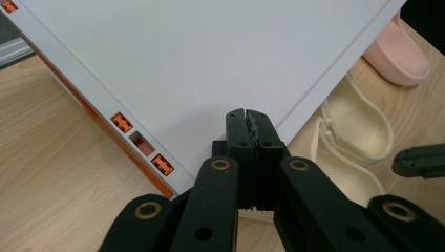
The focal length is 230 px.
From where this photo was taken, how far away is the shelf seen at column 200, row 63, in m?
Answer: 0.122 m, roughly.
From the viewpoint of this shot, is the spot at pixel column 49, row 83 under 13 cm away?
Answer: No.
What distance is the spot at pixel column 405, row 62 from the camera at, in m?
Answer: The depth is 0.371 m.
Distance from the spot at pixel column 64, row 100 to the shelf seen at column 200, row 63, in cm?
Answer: About 23.0 cm.
